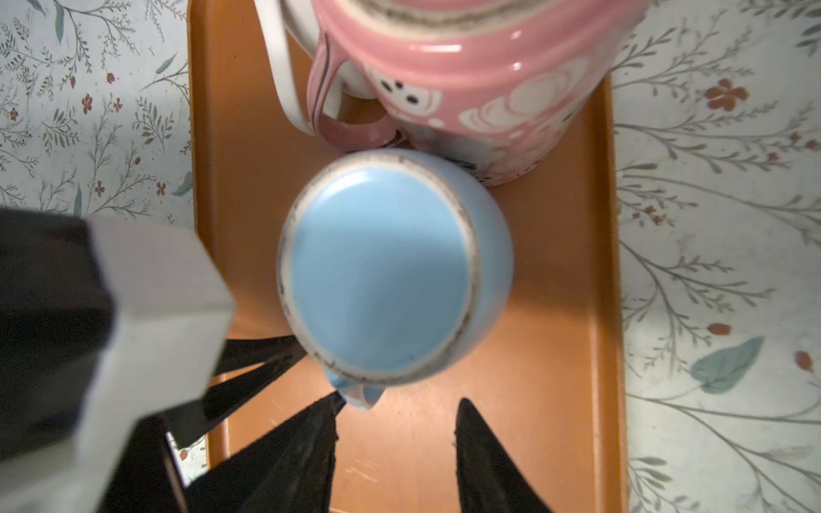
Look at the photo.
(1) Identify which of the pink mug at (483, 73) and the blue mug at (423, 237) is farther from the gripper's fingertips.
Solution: pink mug
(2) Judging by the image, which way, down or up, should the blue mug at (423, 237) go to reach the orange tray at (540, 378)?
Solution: down
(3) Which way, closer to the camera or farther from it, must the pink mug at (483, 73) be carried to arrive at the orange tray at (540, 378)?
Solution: farther
